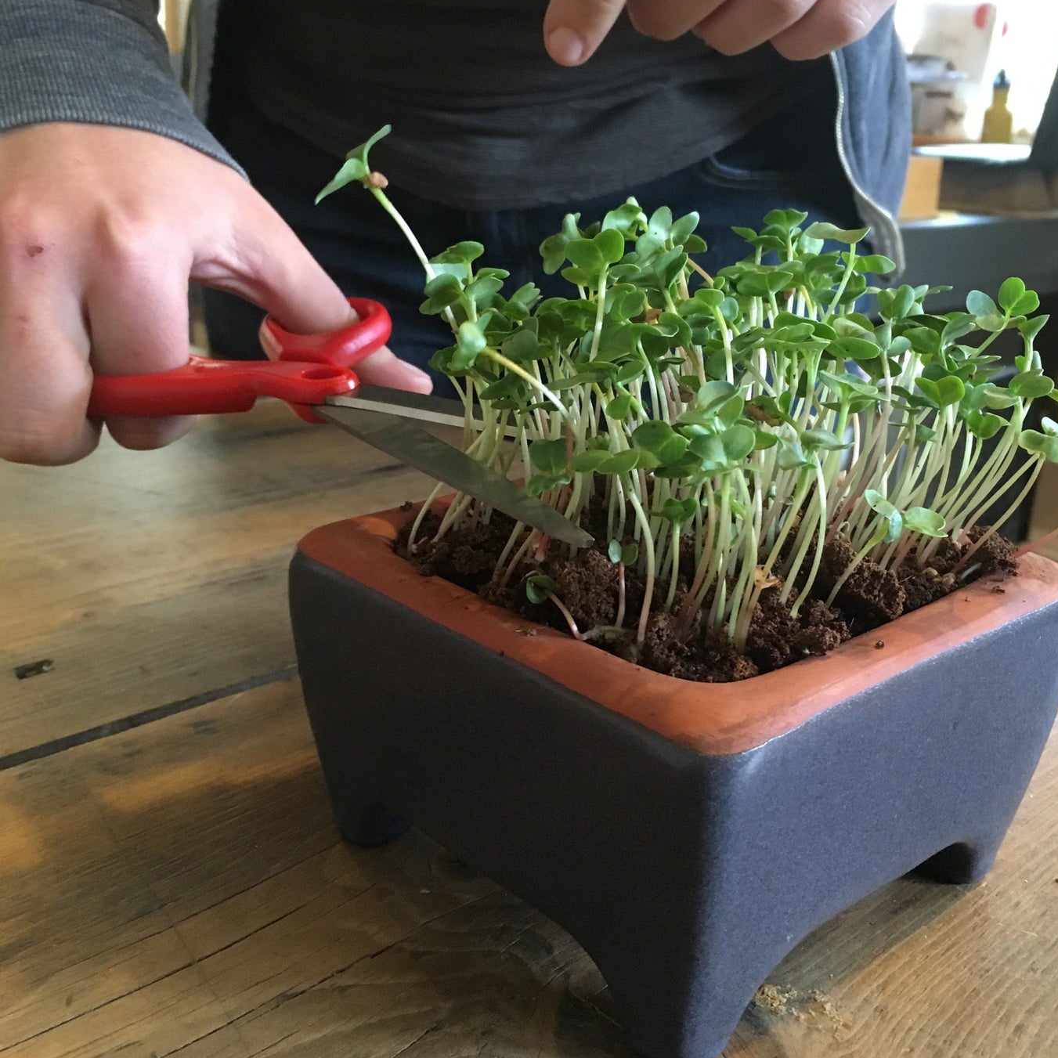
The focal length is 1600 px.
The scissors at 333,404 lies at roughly 47.0 cm from the camera.
